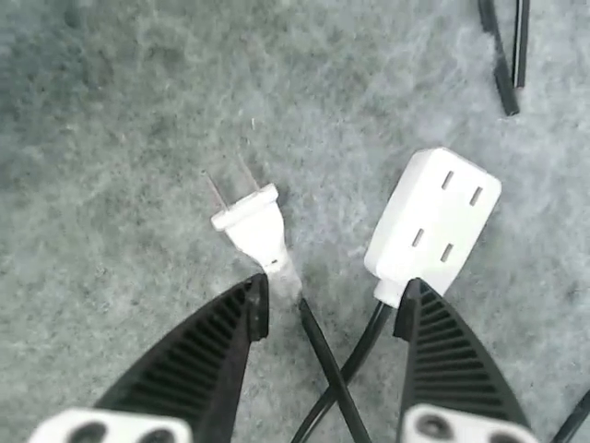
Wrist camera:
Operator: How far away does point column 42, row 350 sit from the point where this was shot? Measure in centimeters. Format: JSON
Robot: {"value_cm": 14.2}
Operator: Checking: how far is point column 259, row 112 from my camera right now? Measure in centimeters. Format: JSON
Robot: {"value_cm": 14.7}
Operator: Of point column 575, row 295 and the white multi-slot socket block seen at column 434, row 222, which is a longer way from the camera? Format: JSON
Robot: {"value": "point column 575, row 295"}
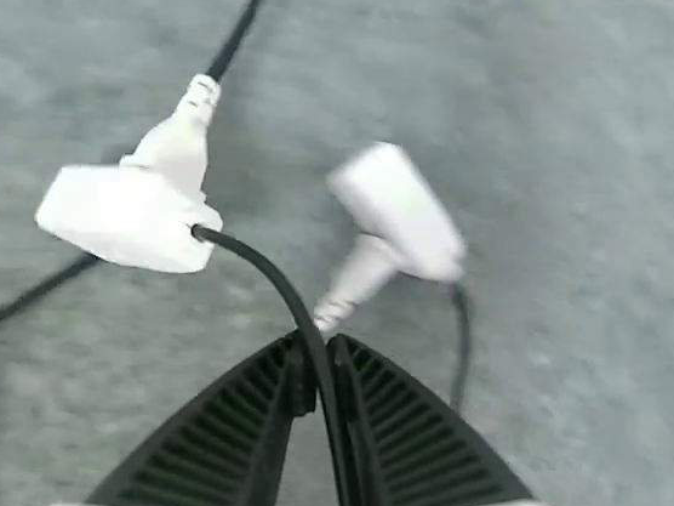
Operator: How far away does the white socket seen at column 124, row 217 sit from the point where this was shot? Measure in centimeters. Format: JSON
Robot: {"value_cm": 14.0}
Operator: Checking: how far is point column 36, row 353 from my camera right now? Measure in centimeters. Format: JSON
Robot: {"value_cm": 18.6}
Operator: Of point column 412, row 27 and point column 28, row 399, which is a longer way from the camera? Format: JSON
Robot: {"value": "point column 412, row 27"}
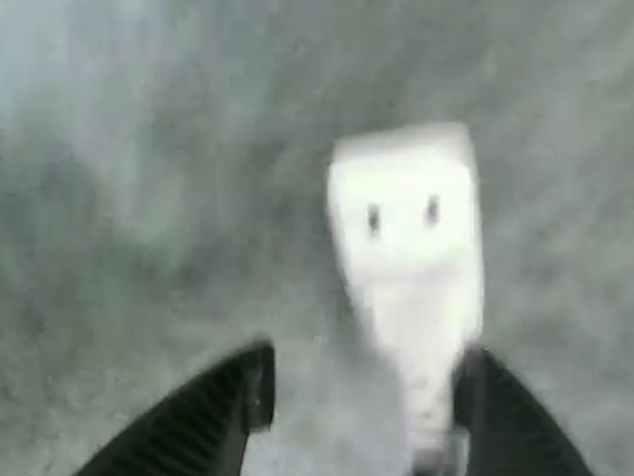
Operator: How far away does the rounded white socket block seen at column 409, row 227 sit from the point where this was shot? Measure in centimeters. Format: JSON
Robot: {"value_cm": 12.2}
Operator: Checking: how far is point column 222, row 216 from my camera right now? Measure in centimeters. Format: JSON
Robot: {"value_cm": 14.7}
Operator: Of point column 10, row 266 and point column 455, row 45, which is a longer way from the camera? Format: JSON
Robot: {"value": "point column 10, row 266"}
